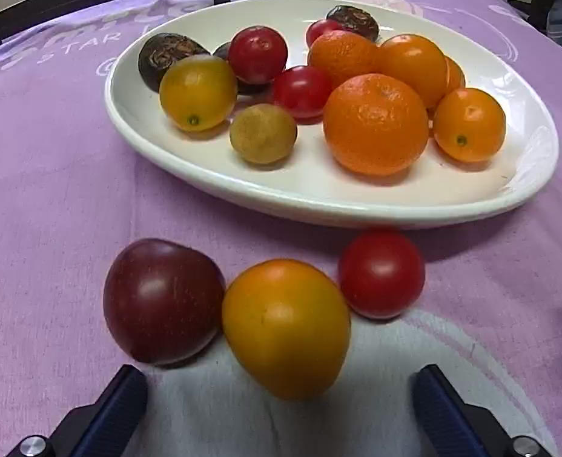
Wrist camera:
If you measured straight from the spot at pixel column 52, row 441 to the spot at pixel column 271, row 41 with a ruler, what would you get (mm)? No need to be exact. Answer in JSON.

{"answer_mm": 182}

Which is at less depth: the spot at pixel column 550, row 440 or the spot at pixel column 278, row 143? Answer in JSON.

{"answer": "spot at pixel column 550, row 440"}

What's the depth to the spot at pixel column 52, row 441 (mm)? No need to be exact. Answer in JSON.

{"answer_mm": 66}

